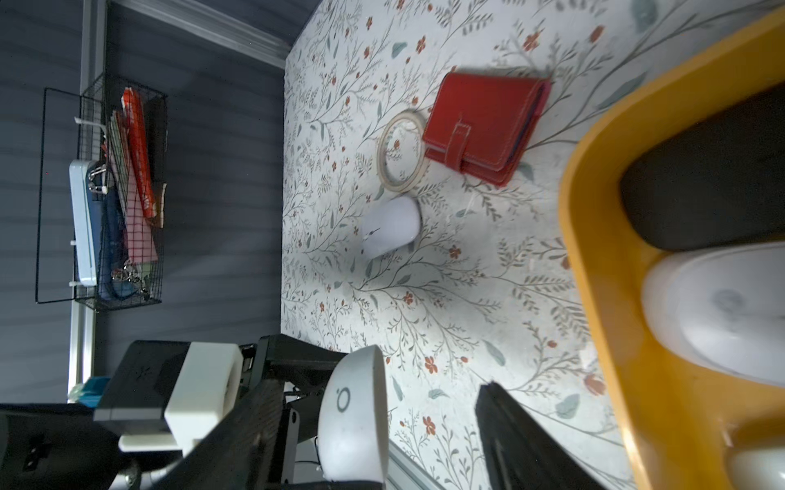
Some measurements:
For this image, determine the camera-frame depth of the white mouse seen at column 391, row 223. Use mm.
333 millimeters
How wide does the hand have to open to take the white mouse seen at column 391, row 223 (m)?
0.059 meters
